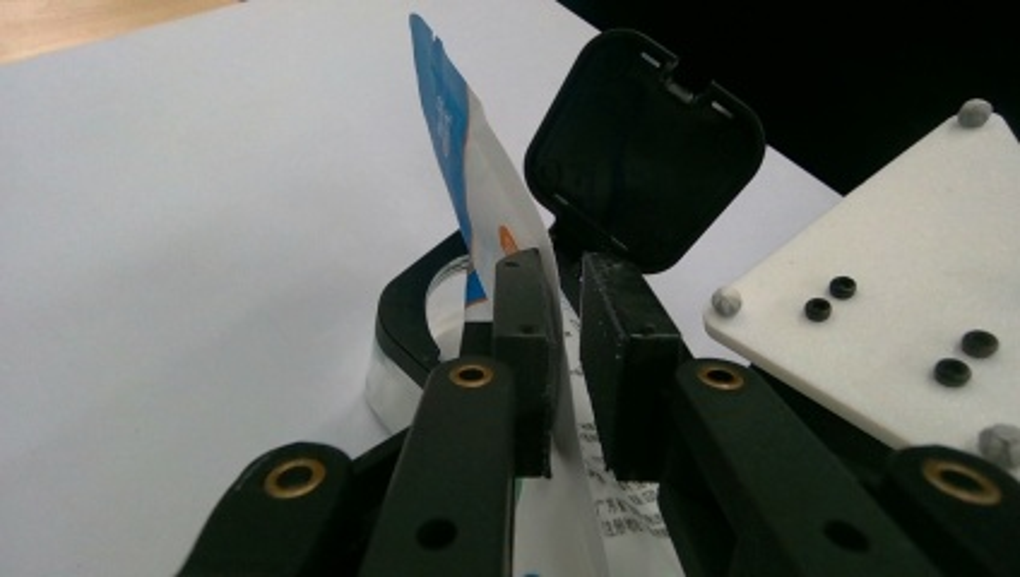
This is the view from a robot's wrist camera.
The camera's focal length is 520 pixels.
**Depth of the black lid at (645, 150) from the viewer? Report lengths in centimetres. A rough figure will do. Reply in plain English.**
The camera sees the black lid at (645, 150) at a depth of 19 centimetres.

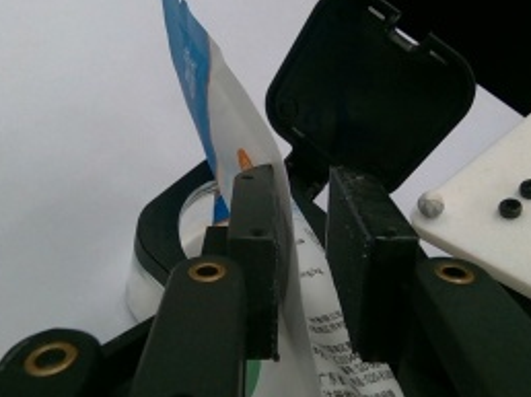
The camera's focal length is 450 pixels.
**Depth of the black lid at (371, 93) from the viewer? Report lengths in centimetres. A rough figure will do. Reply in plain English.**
The camera sees the black lid at (371, 93) at a depth of 18 centimetres.

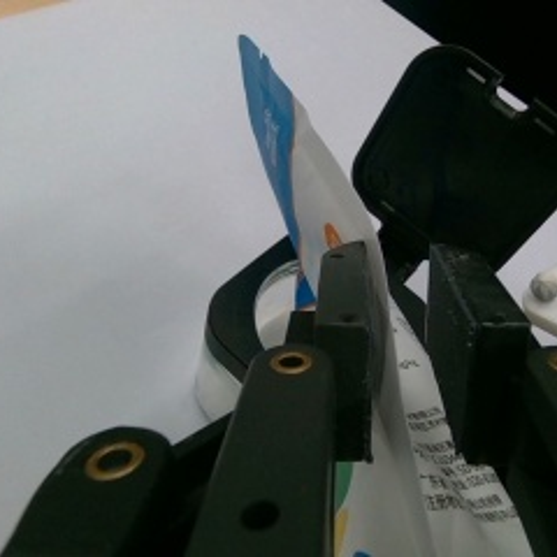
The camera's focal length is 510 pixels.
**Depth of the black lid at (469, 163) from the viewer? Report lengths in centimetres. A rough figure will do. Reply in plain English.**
The camera sees the black lid at (469, 163) at a depth of 18 centimetres.

